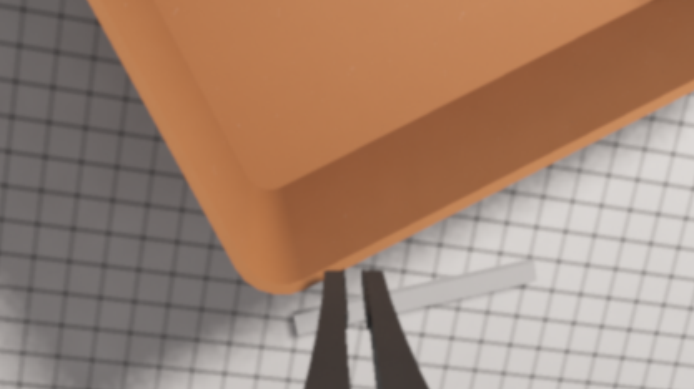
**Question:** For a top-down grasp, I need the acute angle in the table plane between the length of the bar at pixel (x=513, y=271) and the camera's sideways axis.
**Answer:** Approx. 10 deg.

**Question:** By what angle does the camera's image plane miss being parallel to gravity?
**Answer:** Approx. 75 deg.

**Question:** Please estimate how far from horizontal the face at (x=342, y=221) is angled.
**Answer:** Approx. 90 deg.

